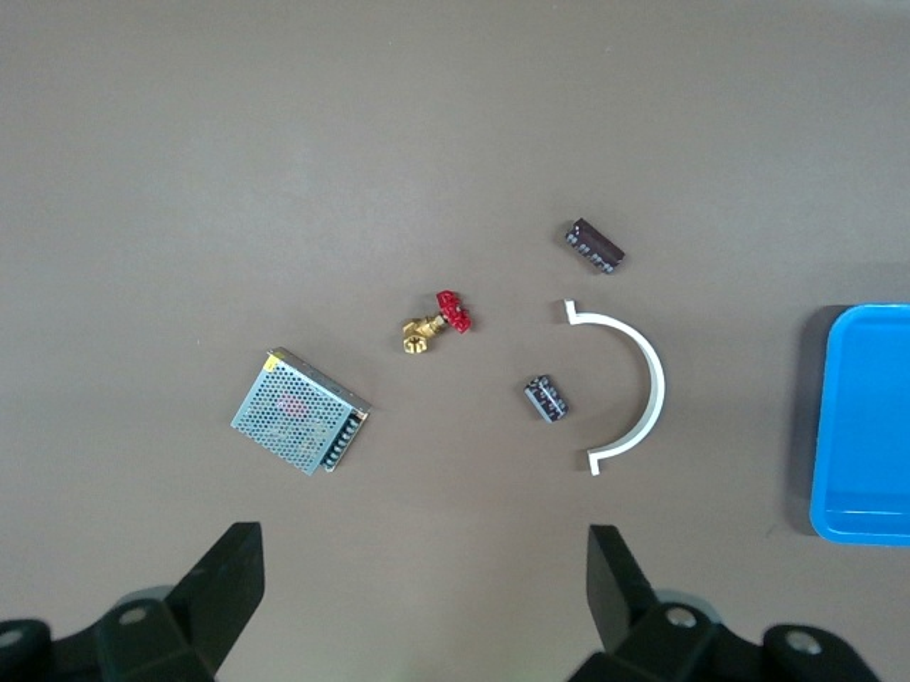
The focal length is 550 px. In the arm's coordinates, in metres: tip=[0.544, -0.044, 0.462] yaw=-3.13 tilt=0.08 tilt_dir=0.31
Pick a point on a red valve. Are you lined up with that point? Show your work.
Red valve: pixel (457, 316)
Where the gripper would land: (481, 356)
Offset right in the picture ≈ -0.022 m
Offset up in the picture ≈ 0.048 m
Picture right, in the arm's axes = (cos(yaw), sin(yaw)) = (cos(-3.13), sin(-3.13)) = (-1.000, -0.012)
Picture up, in the arm's axes = (-sin(yaw), cos(yaw)) = (0.012, -1.000)
Move = offset right · picture right + offset up · picture up = -0.022 · (-1.000, -0.012) + 0.048 · (0.012, -1.000) = (0.023, -0.048) m
Target = tip + move = (0.544, -0.044) + (0.023, -0.048) = (0.567, -0.092) m
Length of the move = √(0.023² + (-0.048)²) = 0.053 m
Lined up (within 0.02 m)? 0.053 ≥ 0.02, so no
